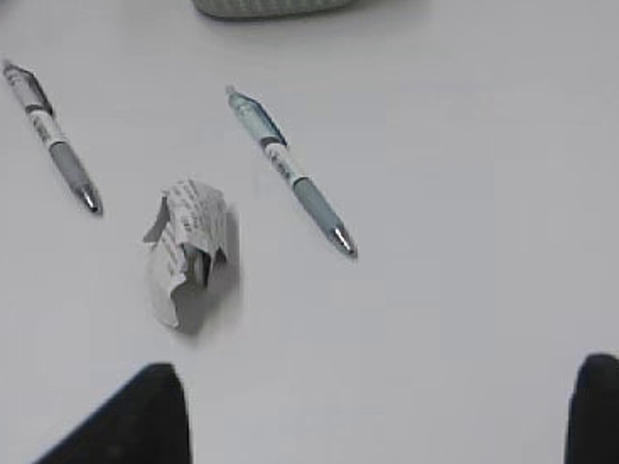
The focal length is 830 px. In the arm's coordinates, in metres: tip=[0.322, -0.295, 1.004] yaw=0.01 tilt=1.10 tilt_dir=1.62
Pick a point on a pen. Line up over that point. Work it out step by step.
Pen: pixel (253, 115)
Where the gripper would land: below the image
Error right in the image ≈ -0.081 m
Error up in the image ≈ 0.303 m
Image right, in the arm's axes = (cos(yaw), sin(yaw)) = (cos(0.01), sin(0.01)) = (1.000, 0.010)
Image up, in the arm's axes = (-sin(yaw), cos(yaw)) = (-0.010, 1.000)
Move = error right × image right + error up × image up = -0.081 × (1.000, 0.010) + 0.303 × (-0.010, 1.000) = (-0.084, 0.302) m
Goal = tip + move = (0.322, -0.295) + (-0.084, 0.302) = (0.238, 0.007) m
Distance to move = √((-0.084)² + 0.302²) = 0.313 m
Lined up before moving (within 0.02 m)? 0.313 ≥ 0.02, so no
